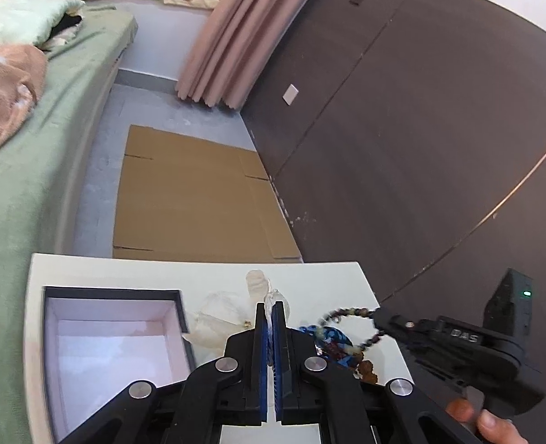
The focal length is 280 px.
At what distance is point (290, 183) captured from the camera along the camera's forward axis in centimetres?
121.7

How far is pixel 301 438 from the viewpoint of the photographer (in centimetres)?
20.7

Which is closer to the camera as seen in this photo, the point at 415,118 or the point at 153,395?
the point at 153,395

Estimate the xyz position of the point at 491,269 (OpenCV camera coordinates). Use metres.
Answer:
(0.536, 0.105, 0.511)

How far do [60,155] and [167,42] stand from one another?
1330 mm

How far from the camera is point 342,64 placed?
39.61 inches

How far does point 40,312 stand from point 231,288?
7.88 inches

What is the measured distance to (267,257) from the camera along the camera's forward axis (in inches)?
39.66

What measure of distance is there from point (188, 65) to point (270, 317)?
5.046 feet

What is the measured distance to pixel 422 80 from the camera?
708 millimetres

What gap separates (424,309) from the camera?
0.65 m

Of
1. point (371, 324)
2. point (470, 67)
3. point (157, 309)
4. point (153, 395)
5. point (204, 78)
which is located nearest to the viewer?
point (153, 395)

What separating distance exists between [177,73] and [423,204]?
149.2 cm

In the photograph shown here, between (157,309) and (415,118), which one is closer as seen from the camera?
(157,309)

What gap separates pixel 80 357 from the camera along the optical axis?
15.9 centimetres

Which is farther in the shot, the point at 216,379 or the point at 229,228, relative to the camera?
the point at 229,228

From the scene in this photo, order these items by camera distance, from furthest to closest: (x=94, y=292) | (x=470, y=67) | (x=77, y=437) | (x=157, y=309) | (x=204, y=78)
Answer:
1. (x=204, y=78)
2. (x=470, y=67)
3. (x=157, y=309)
4. (x=94, y=292)
5. (x=77, y=437)

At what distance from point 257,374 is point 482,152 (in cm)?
77.2

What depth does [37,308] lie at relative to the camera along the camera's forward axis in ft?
0.53

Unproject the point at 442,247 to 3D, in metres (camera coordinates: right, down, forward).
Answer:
(0.454, 0.060, 0.636)

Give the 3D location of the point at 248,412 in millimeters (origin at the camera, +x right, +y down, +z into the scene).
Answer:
(-6, 51, 62)

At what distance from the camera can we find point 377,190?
83.7 centimetres

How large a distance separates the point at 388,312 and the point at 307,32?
58.29 inches
